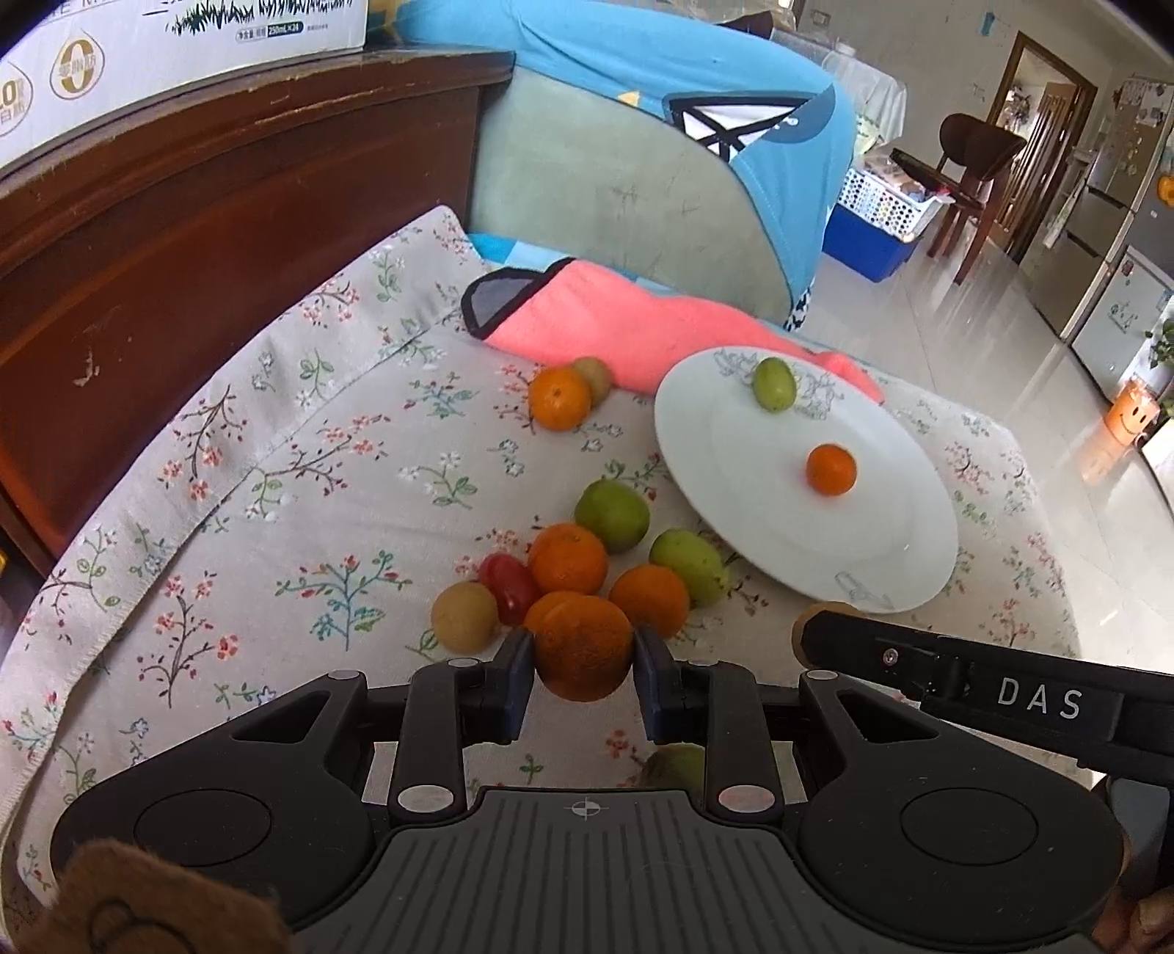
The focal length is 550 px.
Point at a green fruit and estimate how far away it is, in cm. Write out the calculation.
Position in the image: (609, 508)
Edge pixels: (586, 488), (641, 539)
Apparent size = √((641 - 586)² + (539 - 488)²) = 75 px
Real size ≈ 3.3 cm
Distance from the camera = focal length · real size / apparent size = 550 · 3.3 / 75 = 24.2 cm
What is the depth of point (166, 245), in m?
0.175
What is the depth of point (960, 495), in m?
0.340
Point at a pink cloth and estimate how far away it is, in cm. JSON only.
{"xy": [588, 310], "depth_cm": 33.2}
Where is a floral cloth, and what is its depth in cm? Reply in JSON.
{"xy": [348, 468], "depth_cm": 25.0}
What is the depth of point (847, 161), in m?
0.349
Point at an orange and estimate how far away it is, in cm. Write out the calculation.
Position in the image: (650, 594)
Edge pixels: (626, 571), (682, 626)
Apparent size = √((682 - 626)² + (626 - 571)²) = 78 px
Real size ≈ 3.1 cm
Distance from the camera = focal length · real size / apparent size = 550 · 3.1 / 78 = 21.9 cm
